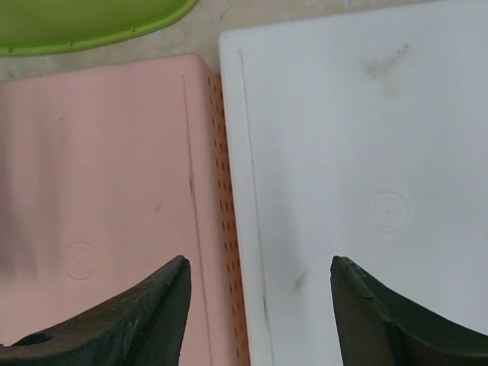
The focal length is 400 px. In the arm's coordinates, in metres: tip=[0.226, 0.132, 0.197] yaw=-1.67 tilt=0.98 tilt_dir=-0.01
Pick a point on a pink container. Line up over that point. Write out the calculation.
Pink container: pixel (90, 176)
Spot straight below the gripper: (284, 258)
Error right in the image ≈ -0.131 m
Error up in the image ≈ 0.054 m
Image right, in the arm's axes = (cos(yaw), sin(yaw)) = (cos(-1.67), sin(-1.67)) = (-0.099, -0.995)
Image up, in the arm's axes = (-sin(yaw), cos(yaw)) = (0.995, -0.099)
Move = error right × image right + error up × image up = -0.131 × (-0.099, -0.995) + 0.054 × (0.995, -0.099) = (0.067, 0.125) m
Goal = tip + move = (0.226, 0.132) + (0.067, 0.125) = (0.293, 0.257) m
Distance to move = √(0.067² + 0.125²) = 0.142 m
Already lined up (within 0.02 m)? 0.142 ≥ 0.02, so no
